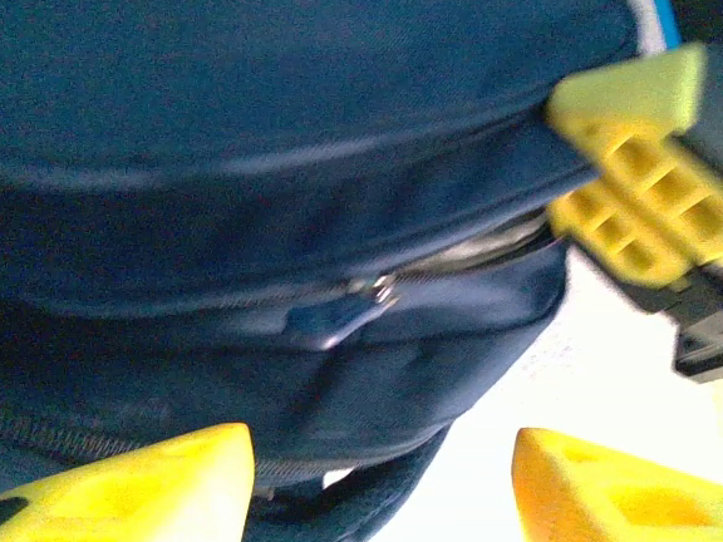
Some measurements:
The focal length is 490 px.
Quick one: depth of the surface at 38,356? Give it in mm. Leave out the unit. Answer: 117
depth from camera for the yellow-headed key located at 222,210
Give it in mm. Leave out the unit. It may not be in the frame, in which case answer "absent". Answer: absent
Give me the depth of the bag located at 288,187. Give it in mm. Leave out the unit. It may not be in the frame, in which case answer "absent". Answer: 126
